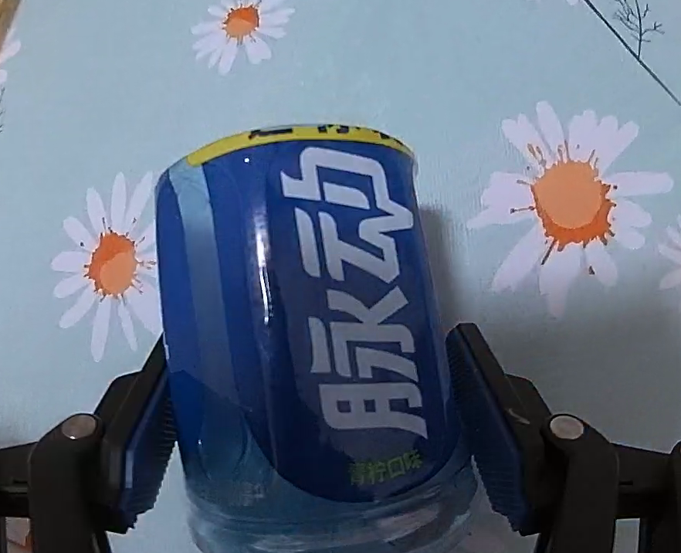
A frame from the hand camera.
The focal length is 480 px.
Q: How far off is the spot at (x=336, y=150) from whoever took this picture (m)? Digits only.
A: 0.087
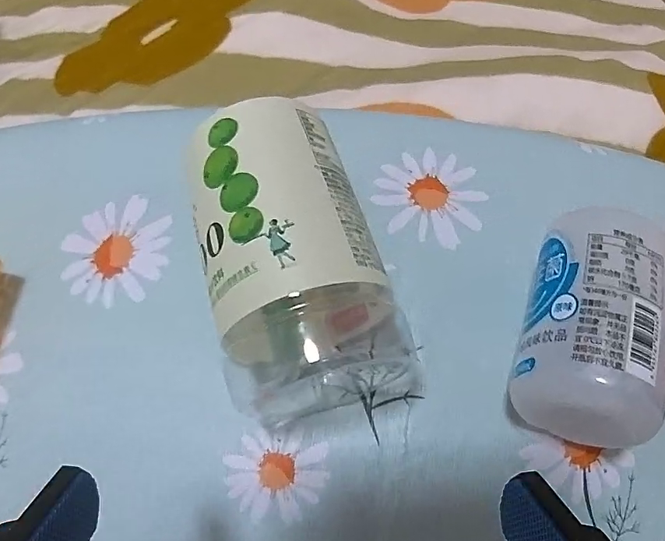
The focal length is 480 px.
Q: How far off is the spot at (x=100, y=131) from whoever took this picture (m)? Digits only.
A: 0.250
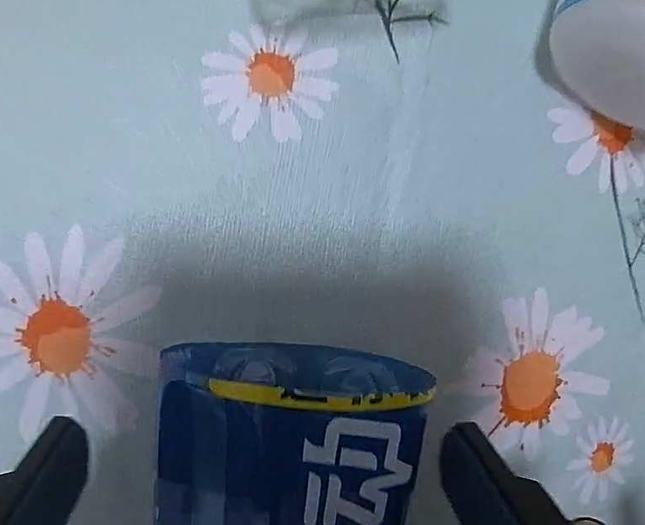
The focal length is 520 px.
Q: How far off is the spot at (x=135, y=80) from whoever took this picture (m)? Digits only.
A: 0.141
